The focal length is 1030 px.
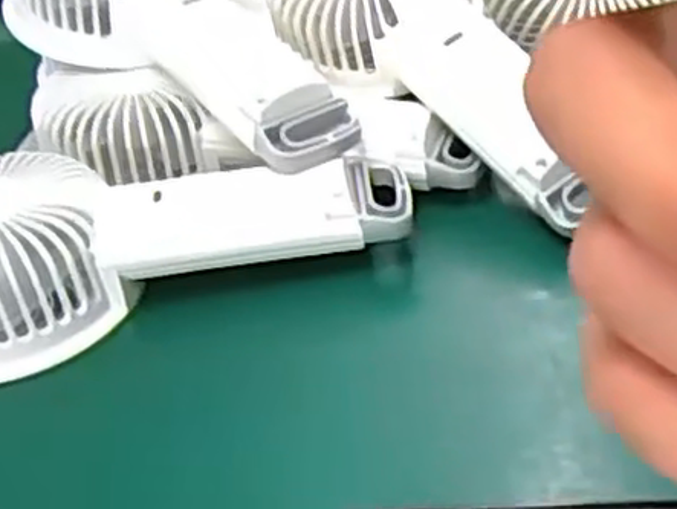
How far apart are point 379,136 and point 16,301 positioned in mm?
147

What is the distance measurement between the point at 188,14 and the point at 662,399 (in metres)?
0.286

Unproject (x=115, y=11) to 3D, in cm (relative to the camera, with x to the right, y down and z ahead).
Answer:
(-8.5, -9.3, 39.9)

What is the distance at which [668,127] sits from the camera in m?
0.128

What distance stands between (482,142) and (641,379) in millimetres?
225

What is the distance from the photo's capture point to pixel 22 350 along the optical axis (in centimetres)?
33.8

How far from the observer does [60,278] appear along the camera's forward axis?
339mm

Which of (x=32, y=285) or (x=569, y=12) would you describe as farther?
(x=569, y=12)

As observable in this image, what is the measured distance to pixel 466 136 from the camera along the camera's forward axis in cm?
37.0

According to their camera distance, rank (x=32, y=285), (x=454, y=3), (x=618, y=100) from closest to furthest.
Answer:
(x=618, y=100)
(x=32, y=285)
(x=454, y=3)

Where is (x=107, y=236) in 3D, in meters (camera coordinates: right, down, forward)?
(-0.075, -0.006, 0.342)

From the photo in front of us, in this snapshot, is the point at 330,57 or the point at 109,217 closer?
the point at 109,217

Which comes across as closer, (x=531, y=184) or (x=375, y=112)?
(x=531, y=184)

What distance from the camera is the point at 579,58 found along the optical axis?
14.0cm

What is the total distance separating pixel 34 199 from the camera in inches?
13.65

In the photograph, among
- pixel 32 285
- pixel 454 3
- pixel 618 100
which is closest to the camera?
pixel 618 100

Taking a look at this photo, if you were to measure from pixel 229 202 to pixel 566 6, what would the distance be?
160mm

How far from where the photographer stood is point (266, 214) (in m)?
0.347

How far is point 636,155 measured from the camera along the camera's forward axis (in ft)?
0.421

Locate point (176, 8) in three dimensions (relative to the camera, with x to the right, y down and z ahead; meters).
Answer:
(-0.061, -0.093, 0.390)

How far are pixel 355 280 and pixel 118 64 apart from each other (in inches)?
5.30

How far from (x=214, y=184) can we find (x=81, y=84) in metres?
0.084

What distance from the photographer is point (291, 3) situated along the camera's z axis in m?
0.389
